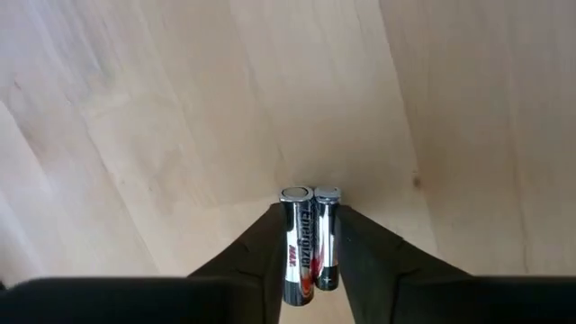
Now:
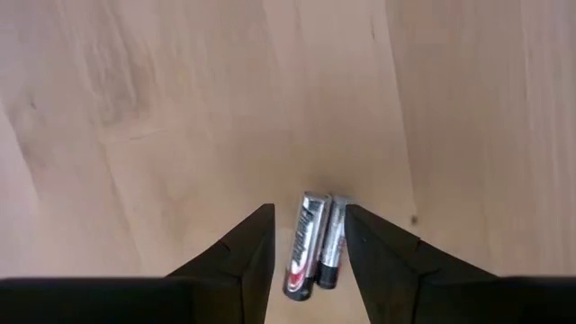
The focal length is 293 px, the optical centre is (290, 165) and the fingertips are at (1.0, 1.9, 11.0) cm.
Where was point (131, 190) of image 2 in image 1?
[117, 163]
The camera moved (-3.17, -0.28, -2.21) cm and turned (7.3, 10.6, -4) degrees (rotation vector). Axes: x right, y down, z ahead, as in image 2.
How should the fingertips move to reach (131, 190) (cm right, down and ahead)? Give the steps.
Same point in image 1: (117, 163)
Lens distortion: small
Without the rotation = (117, 163) rotated by (-7.3, -10.6, 4) degrees = (32, 187)
Shift in x = 32 - 131 = -99 px
Pixels from centre = 32 - 290 = -258 px
Depth = (focal length * move right - pixels from centre * move ahead) / shift = (293 * (-3.17) - (-258) * (-2.21)) / (-99) = (-928.81 - 570.18) / (-99) = -1498.99 / (-99) = 15.1 cm
Right of the camera = (x - centre x) * depth / focal length = (131 - 290) * 15.1 / 293 = -8.2 cm
Down from the camera = (y - centre y) * depth / focal length = (190 - 165) * 15.1 / 293 = 1.3 cm
From the fingertips = (right, down, depth) - fingertips = (-8.2, 1.3, 15.1) - (1.0, 1.9, 11.0) = (-9.2, -0.6, 4.1) cm
Would the fingertips close on that exact spot? no
